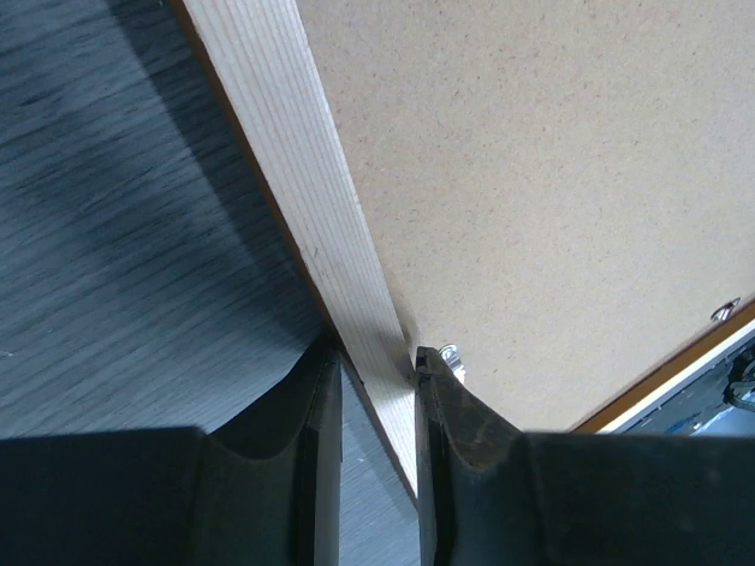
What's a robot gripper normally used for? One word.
Grasping
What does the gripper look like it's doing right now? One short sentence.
It seems to be gripping or lining up on the edge strip of a flat, framed board.
What distance separates the rail near column 291, row 130 from the camera? I need it in mm.
96
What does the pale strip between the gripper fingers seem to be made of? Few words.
Light wood, or a wood-look finish
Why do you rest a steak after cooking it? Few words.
So it keeps more juice when cut
